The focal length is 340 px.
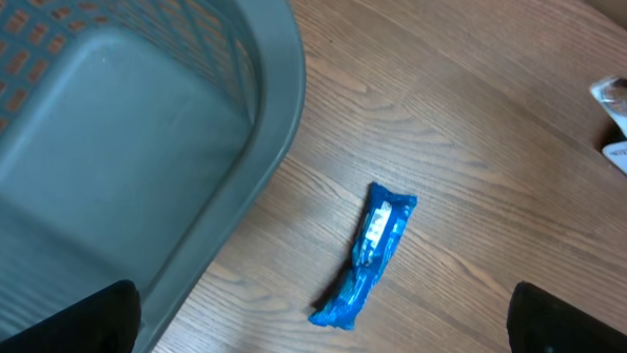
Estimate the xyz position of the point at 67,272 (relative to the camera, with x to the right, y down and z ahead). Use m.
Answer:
(-0.287, 0.112, 0.405)

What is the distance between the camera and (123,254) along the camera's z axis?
0.410 metres

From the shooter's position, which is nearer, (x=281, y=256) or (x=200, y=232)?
(x=200, y=232)

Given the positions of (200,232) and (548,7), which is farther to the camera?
(548,7)

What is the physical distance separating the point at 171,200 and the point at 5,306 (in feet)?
0.727

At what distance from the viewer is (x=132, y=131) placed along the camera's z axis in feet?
1.343

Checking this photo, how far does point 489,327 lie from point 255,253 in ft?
1.059

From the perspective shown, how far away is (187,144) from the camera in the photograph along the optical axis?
41.1 centimetres

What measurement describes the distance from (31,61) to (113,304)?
0.406 m

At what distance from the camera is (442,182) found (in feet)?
1.428

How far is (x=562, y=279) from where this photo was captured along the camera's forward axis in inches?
17.44

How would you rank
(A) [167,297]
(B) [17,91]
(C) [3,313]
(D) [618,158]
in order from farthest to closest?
(D) [618,158] → (C) [3,313] → (B) [17,91] → (A) [167,297]

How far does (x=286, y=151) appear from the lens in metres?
0.151

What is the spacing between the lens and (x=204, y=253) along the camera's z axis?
0.150m

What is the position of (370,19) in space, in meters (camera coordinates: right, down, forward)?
(0.072, -0.198, 0.430)

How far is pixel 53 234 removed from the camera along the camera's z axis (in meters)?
0.405

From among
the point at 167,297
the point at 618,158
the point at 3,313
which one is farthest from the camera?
the point at 618,158

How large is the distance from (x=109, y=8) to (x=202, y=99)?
0.413 ft

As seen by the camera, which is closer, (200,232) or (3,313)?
(200,232)

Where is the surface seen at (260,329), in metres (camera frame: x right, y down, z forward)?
(-0.066, 0.192, 0.430)

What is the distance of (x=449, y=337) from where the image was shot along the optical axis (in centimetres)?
43.8

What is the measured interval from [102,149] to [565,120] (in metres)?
0.586

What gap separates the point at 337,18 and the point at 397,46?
84 mm
